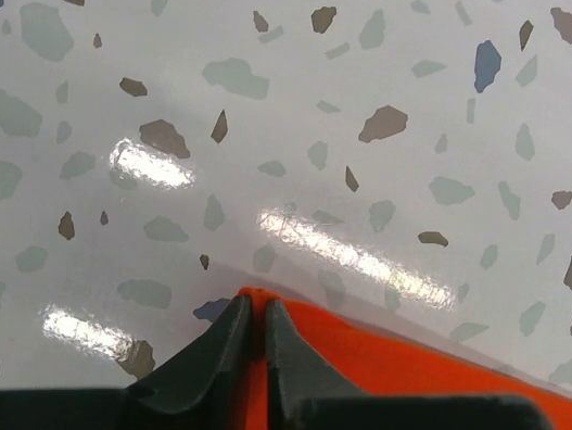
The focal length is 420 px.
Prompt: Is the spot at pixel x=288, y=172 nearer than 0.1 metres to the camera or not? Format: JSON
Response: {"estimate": false}

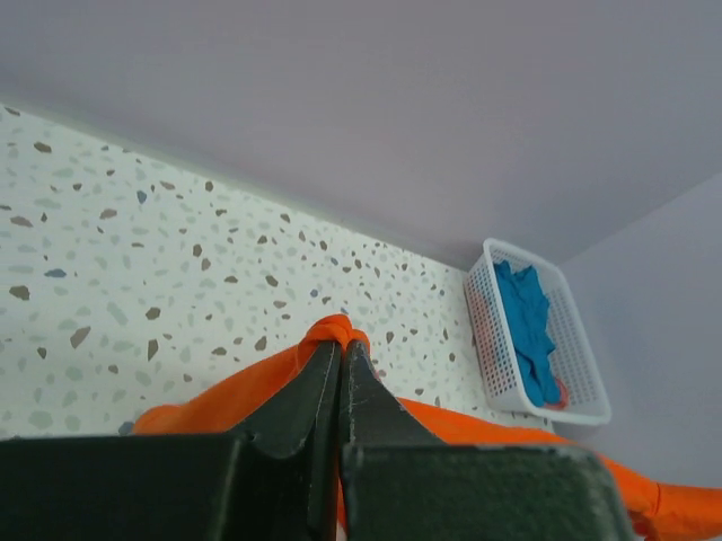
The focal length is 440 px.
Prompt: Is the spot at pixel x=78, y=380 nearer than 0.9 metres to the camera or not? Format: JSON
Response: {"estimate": true}

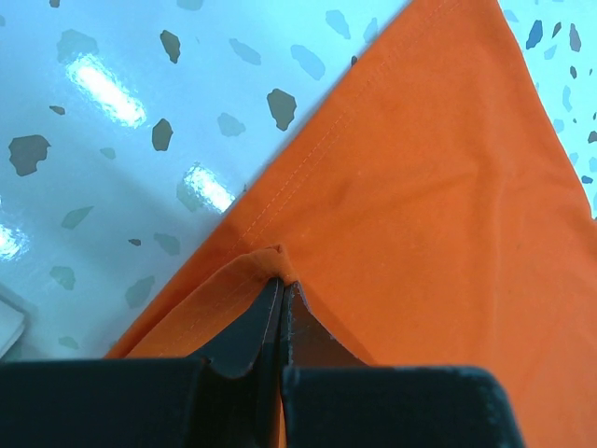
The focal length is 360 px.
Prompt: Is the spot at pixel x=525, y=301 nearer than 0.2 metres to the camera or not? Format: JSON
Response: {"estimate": false}

